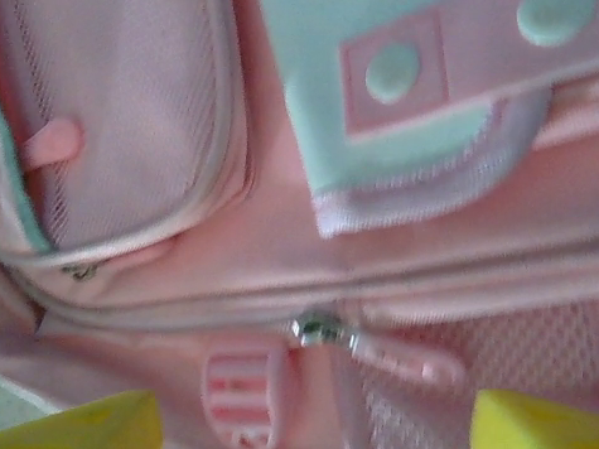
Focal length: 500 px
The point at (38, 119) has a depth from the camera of seventeen centimetres.
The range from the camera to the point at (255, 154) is fourteen centimetres.
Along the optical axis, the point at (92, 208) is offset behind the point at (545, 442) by ten centimetres.
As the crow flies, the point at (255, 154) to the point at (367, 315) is five centimetres.
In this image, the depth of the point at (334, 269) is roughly thirteen centimetres.
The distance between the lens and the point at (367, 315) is thirteen centimetres.
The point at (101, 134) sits sixteen centimetres from the camera.
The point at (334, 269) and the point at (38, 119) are twelve centimetres apart.
